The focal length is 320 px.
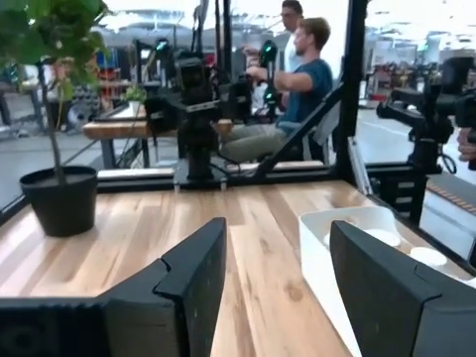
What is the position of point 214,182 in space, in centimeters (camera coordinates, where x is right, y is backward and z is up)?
(-5.4, -76.4, -0.8)

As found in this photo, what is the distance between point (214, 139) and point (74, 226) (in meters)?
0.33

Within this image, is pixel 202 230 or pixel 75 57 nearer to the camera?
pixel 202 230

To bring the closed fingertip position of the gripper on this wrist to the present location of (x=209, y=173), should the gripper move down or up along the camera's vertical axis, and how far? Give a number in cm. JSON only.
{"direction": "up", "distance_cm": 3.0}

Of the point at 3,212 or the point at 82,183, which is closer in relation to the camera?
the point at 82,183

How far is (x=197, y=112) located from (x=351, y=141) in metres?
0.40

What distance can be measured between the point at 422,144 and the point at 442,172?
11.5cm

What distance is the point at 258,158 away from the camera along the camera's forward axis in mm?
2144

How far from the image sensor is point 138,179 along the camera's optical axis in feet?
2.64

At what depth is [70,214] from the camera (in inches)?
21.43

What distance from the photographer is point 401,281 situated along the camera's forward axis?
0.206 feet

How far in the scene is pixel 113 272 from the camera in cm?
45.7

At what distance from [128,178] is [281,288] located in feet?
1.76

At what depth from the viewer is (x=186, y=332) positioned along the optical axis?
68mm

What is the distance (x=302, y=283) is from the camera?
41.9 centimetres

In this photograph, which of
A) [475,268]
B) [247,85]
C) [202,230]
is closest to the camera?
[202,230]

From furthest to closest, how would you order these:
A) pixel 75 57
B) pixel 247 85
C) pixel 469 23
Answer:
pixel 469 23, pixel 247 85, pixel 75 57

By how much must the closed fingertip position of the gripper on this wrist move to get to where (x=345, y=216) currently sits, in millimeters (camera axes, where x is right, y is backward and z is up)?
(138, -344, -35)

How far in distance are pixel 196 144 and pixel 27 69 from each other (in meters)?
0.35

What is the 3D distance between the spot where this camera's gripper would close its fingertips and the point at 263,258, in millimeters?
387

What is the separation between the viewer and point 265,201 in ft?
2.29

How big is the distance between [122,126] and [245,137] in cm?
79.1

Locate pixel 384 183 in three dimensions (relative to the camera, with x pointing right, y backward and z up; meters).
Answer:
(0.381, -0.816, -0.014)

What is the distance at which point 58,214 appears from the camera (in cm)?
53.6

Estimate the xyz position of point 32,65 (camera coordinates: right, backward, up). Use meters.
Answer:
(-0.280, -0.450, 0.153)

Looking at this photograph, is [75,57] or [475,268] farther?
[75,57]

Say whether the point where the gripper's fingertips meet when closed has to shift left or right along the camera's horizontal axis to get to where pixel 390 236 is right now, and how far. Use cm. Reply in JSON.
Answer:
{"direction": "right", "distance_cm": 17.5}
